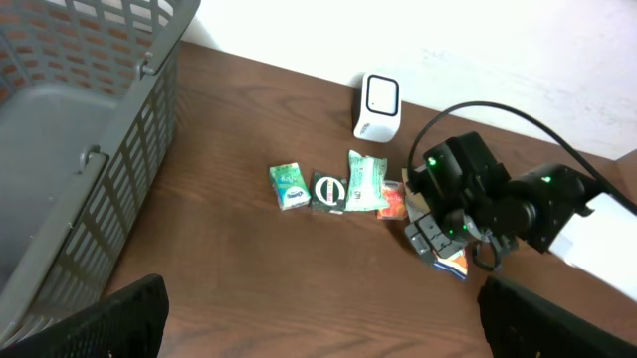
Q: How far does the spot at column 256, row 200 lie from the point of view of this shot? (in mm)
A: Estimated at 553mm.
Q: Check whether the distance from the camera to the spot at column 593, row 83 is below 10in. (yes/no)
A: No
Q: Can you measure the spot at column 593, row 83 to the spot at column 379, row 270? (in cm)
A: Somewhere around 64.7cm.
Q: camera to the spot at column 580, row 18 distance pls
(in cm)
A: 58.8cm.
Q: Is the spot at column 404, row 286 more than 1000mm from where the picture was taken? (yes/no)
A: No
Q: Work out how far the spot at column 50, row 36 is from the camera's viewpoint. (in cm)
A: Approximately 44.9cm.
